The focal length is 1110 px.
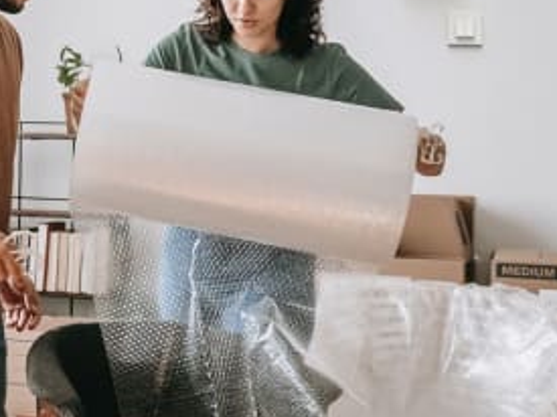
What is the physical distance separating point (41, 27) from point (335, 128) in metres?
2.66

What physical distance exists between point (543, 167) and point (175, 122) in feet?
7.34

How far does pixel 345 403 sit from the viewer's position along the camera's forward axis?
9.65ft

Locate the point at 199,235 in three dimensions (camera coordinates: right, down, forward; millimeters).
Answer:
(-116, 40, 1623)

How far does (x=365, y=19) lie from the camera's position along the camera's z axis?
355 centimetres

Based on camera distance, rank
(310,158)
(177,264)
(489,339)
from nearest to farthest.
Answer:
(310,158) < (177,264) < (489,339)

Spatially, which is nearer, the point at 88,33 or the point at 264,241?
the point at 264,241

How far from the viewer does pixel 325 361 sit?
8.44 ft

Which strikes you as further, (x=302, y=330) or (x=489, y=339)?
(x=489, y=339)

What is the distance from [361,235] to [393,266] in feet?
5.45

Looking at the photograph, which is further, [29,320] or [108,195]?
[29,320]

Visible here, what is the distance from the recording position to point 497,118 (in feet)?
11.3

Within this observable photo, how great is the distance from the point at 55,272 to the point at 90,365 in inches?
63.4

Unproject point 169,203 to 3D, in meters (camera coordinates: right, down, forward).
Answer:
(-0.14, -0.01, 1.41)

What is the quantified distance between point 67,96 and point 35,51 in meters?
2.14

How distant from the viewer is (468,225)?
336cm

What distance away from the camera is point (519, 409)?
2.81 metres

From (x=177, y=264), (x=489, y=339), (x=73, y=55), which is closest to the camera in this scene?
(x=177, y=264)

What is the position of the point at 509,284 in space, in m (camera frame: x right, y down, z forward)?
(0.64, 0.21, 3.07)

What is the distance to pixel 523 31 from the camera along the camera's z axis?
11.2 feet

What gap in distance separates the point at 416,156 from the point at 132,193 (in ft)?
1.28

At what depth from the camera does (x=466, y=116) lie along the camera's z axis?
3.47 meters

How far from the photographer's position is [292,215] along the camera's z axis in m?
1.41
